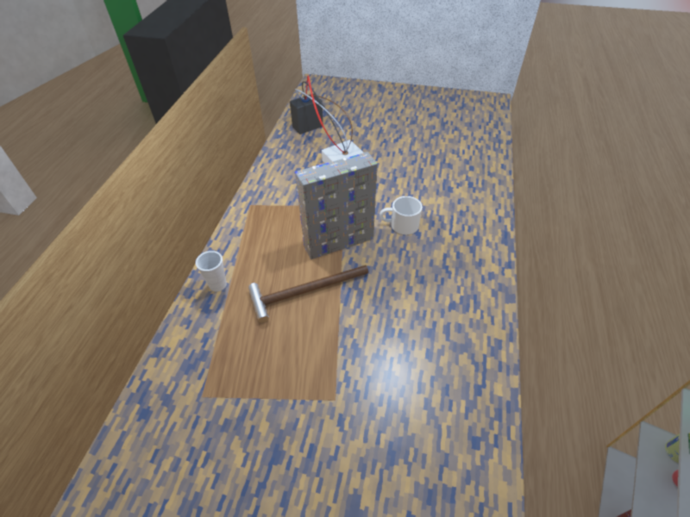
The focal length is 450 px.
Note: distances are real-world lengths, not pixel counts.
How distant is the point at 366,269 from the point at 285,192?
425 mm

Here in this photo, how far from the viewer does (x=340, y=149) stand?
1478 millimetres

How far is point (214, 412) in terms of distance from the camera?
98.0 centimetres

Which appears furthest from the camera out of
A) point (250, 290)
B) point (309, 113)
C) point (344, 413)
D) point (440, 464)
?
point (309, 113)

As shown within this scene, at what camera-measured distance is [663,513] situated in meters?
1.302

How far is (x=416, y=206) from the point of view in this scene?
1.328 metres

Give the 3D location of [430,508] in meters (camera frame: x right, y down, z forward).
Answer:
(0.163, 0.475, 0.852)

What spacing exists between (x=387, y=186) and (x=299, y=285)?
0.497 metres

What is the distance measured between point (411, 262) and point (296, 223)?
0.369 meters

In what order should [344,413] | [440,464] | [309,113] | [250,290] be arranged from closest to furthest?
[440,464], [344,413], [250,290], [309,113]

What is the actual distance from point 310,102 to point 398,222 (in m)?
0.611

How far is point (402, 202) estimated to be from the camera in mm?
1335

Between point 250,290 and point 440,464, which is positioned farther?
point 250,290

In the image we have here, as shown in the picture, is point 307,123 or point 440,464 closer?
point 440,464

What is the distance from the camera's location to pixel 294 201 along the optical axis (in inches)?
56.14

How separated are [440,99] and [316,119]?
53.3 centimetres

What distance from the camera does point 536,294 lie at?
213.8cm

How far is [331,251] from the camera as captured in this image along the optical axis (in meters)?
1.273

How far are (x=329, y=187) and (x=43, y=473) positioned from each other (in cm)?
103.6

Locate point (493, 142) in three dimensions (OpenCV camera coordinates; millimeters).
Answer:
(536, -418, 1620)

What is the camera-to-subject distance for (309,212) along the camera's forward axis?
1.129 m

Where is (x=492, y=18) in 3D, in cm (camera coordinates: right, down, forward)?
(54.2, -88.1, 164.8)

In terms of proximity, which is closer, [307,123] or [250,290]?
[250,290]
